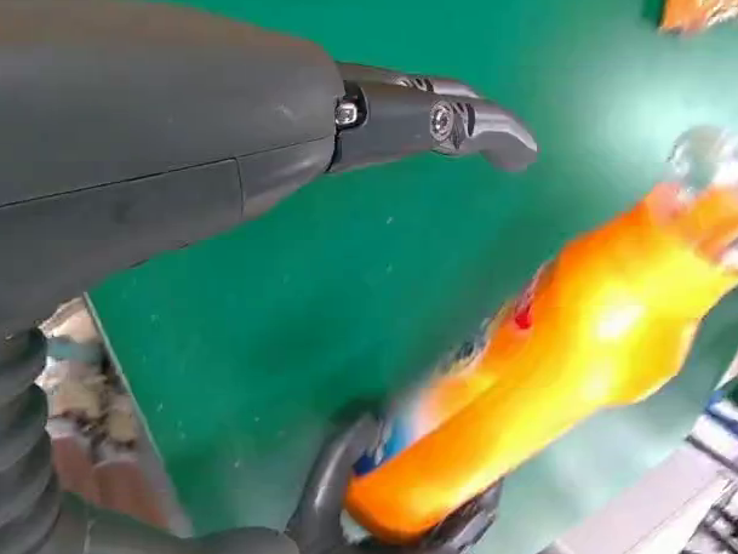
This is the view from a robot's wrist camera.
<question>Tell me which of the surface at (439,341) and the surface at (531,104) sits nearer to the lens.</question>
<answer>The surface at (531,104).</answer>
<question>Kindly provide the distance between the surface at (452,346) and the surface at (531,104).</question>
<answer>17.4 centimetres.</answer>
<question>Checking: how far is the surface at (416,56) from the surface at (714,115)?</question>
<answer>30.5 centimetres.</answer>
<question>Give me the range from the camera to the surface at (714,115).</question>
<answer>40.4 centimetres.</answer>
